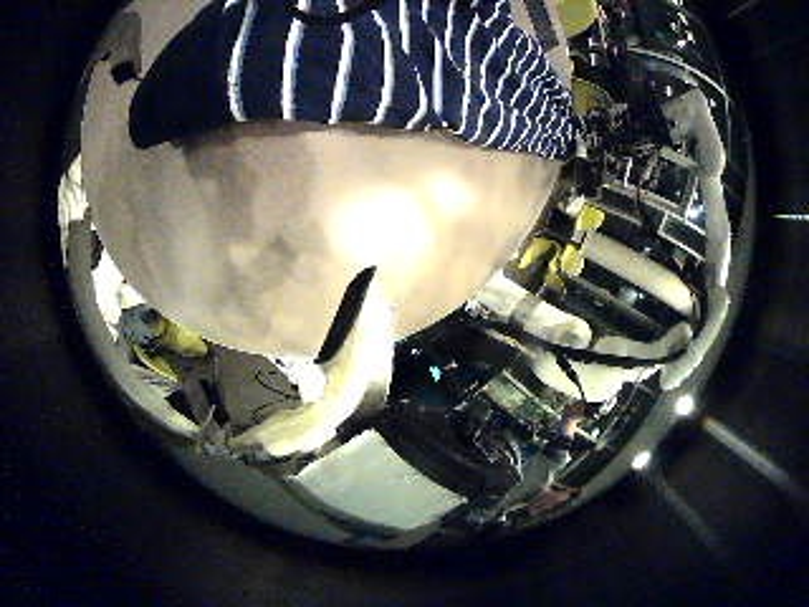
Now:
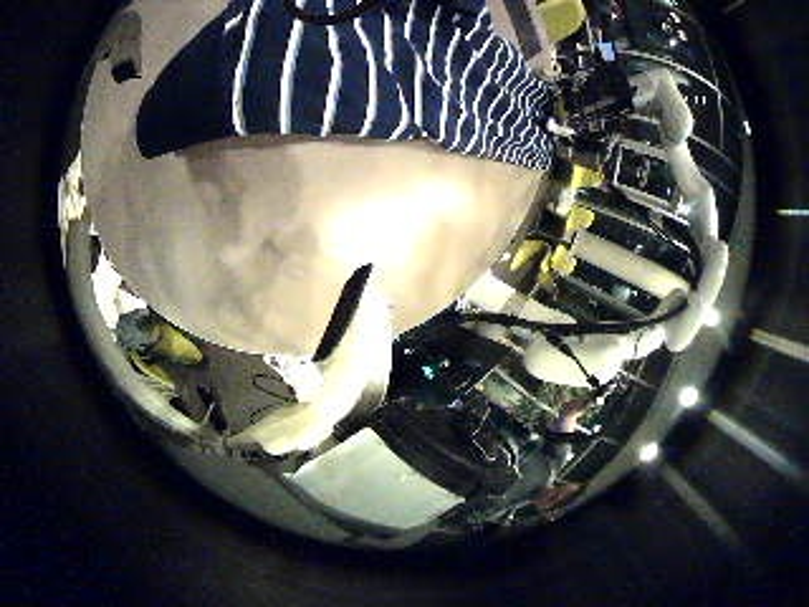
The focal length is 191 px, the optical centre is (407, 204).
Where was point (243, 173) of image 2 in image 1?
[245, 163]
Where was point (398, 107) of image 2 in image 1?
[415, 92]
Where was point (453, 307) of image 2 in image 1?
[463, 307]
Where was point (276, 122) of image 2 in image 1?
[278, 106]
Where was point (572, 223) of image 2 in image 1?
[582, 223]
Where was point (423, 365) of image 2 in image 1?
[430, 365]
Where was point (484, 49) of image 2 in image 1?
[503, 37]
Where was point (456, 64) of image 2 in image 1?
[476, 50]
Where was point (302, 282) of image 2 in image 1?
[307, 281]
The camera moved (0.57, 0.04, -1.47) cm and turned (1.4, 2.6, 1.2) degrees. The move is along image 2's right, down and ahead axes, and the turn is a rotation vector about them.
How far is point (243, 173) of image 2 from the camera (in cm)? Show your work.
In image 1: (245, 163)
Lens distortion: too large to triangulate
Depth ≈ 12.1 cm
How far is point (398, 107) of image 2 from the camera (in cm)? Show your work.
In image 1: (415, 92)
Lens distortion: too large to triangulate
Depth ≈ 13.8 cm
